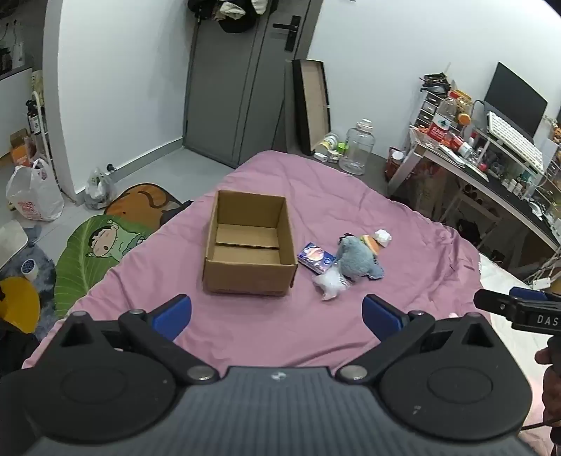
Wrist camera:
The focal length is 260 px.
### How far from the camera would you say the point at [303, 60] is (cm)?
90.3 centimeters

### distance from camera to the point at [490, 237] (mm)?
1041 millimeters

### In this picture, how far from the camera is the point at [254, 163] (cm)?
84.3 centimeters

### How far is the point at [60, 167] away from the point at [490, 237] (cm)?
233.4 centimeters

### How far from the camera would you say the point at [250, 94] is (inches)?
54.5 inches

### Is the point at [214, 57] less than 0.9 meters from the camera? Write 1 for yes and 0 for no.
0

